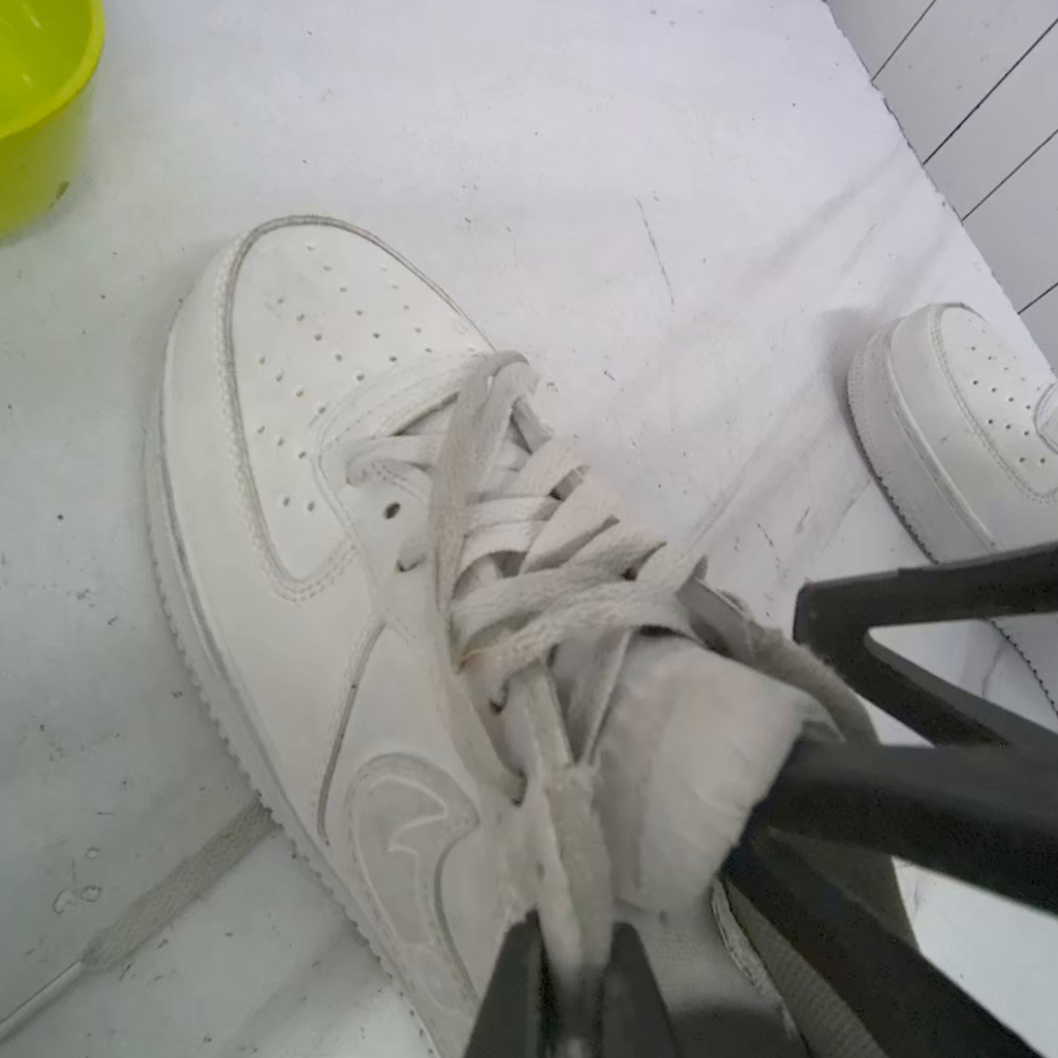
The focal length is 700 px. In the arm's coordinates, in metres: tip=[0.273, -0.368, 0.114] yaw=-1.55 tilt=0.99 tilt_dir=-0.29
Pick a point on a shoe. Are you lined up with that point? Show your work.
Shoe: pixel (508, 719)
Where the gripper would land if lowered vertically: (556, 952)
Gap right in the picture ≈ -0.007 m
Gap up in the picture ≈ 0.030 m
Picture right, in the arm's axes = (cos(yaw), sin(yaw)) = (cos(-1.55), sin(-1.55)) = (0.021, -1.000)
Picture up, in the arm's axes = (-sin(yaw), cos(yaw)) = (1.000, 0.021)
Move = gap right × picture right + gap up × picture up = -0.007 × (0.021, -1.000) + 0.030 × (1.000, 0.021) = (0.030, 0.008) m
New position = tip + move = (0.273, -0.368) + (0.030, 0.008) = (0.303, -0.360) m
Length of the move = √(0.030² + 0.008²) = 0.031 m
Lined up (within 0.02 m)? 0.031 ≥ 0.02, so no
